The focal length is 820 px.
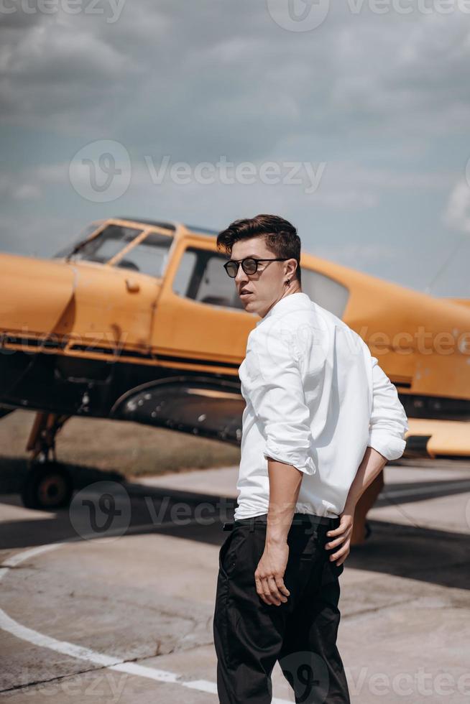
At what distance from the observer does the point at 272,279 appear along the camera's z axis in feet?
7.91

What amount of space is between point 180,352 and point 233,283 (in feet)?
2.81

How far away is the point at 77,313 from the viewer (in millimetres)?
7500

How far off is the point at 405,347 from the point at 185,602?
4.25 meters

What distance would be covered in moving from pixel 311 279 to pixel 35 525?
3598 mm

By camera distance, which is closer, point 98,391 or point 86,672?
point 86,672

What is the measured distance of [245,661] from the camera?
223cm

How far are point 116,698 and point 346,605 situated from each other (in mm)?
2100

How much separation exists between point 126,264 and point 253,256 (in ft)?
19.0

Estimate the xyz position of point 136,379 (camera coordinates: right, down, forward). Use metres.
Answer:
(-0.96, 0.27, 8.01)

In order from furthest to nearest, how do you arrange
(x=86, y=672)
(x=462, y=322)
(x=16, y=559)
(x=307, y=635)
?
1. (x=462, y=322)
2. (x=16, y=559)
3. (x=86, y=672)
4. (x=307, y=635)

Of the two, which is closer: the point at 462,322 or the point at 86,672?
the point at 86,672

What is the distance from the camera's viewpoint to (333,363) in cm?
236

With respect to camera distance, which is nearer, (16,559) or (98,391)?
(16,559)

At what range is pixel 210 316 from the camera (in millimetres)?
8047

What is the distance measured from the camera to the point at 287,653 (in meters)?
2.42

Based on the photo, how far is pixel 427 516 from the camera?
31.5ft

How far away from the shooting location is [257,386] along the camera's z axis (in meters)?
2.24

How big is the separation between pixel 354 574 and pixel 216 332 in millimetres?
2840

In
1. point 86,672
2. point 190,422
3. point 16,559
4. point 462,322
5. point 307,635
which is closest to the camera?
point 307,635

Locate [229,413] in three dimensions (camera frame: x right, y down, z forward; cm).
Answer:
(-5, 58, 771)

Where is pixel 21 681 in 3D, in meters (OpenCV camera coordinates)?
(-0.97, 1.50, 3.74)

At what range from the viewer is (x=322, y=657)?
238cm
